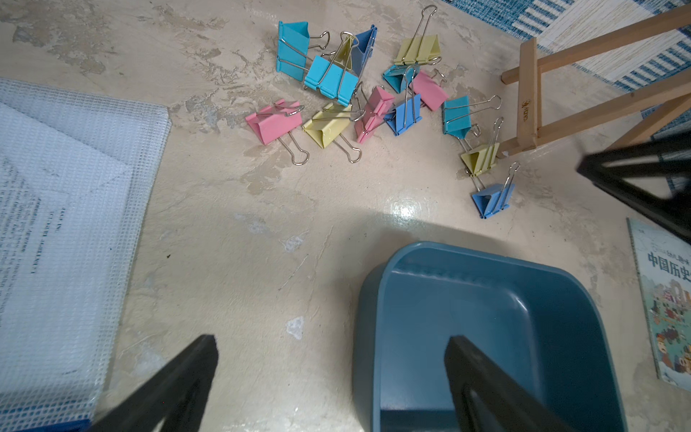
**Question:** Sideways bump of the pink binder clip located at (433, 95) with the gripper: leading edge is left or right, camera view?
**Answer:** Right

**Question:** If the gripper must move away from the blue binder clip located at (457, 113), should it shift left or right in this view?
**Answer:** Left

